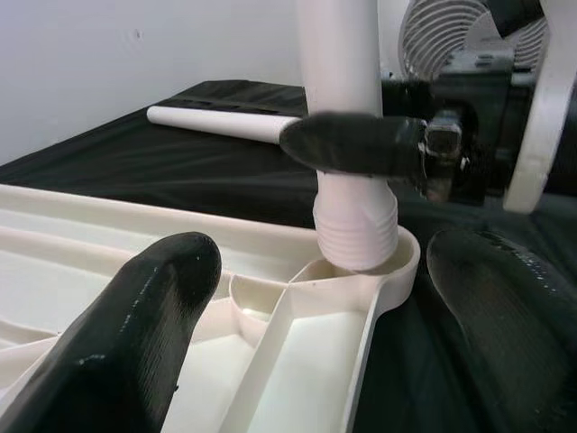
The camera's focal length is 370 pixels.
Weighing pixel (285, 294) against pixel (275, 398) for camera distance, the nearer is pixel (275, 398).
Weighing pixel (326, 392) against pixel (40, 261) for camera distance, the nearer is pixel (326, 392).
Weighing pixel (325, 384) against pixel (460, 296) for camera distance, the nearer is pixel (460, 296).
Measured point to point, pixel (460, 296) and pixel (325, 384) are 13.0 centimeters apart.
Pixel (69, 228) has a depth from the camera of 33.1 centimeters.
